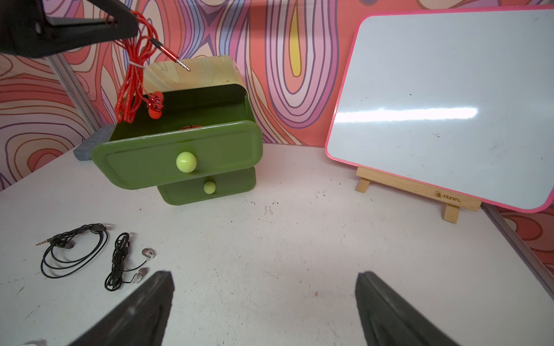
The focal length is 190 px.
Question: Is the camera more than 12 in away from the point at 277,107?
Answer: yes

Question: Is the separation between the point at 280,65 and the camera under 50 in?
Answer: yes

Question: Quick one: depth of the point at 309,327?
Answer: 10.2 in

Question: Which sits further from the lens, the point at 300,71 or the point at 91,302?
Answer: the point at 300,71

